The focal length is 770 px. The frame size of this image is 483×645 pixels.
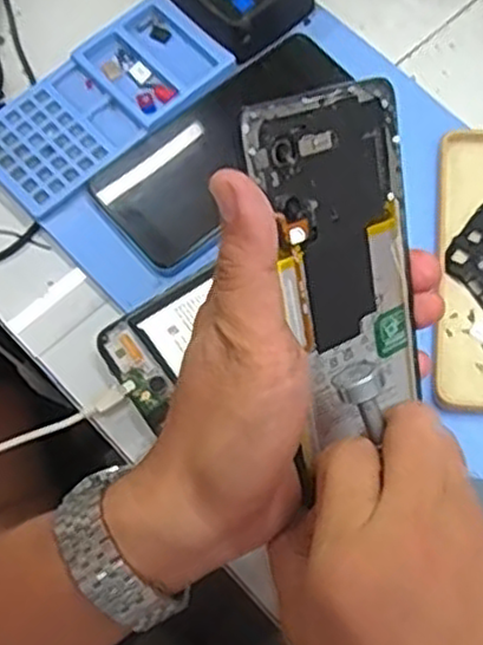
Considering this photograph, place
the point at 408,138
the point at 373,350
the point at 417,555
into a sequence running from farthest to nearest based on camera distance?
the point at 408,138 > the point at 373,350 > the point at 417,555

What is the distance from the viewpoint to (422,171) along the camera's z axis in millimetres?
446

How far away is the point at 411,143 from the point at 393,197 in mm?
150

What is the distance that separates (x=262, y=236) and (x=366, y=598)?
0.413ft

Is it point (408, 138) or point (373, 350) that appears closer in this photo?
point (373, 350)

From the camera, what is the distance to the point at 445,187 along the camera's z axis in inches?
17.35

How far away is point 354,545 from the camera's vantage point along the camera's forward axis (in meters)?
0.249

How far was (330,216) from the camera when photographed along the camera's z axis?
0.299 metres

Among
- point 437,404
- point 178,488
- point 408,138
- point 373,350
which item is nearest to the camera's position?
point 178,488

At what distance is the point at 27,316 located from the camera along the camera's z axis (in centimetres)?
48.6

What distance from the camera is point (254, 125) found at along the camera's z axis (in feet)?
0.894

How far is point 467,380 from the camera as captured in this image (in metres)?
0.390

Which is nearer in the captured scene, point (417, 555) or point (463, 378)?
point (417, 555)

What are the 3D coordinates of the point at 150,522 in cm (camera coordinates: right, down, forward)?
(-3.3, 7.5, 28.2)

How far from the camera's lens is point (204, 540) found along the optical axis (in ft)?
0.937

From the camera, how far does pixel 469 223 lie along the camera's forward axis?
42.7cm

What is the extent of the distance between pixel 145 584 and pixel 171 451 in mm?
55

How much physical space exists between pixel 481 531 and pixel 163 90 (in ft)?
1.067

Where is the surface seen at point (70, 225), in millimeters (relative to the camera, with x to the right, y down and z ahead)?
(-95, -53, 454)

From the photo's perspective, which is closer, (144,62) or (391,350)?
(391,350)

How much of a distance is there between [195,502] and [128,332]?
16.0cm

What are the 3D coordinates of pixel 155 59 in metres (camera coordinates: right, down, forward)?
(-0.050, -0.155, 0.490)

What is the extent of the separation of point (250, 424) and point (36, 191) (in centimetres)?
24.9
